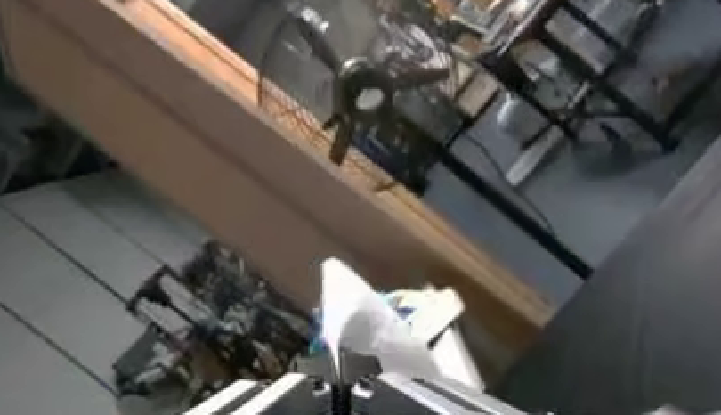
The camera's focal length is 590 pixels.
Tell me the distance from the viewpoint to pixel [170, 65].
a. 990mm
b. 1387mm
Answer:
a
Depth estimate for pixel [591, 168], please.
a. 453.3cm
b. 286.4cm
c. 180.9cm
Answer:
b
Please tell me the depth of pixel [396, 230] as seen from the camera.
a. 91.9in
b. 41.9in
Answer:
b
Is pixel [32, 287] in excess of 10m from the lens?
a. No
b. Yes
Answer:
a
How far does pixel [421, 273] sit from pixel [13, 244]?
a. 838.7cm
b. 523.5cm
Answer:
b
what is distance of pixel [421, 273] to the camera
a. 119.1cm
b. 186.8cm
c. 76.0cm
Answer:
a
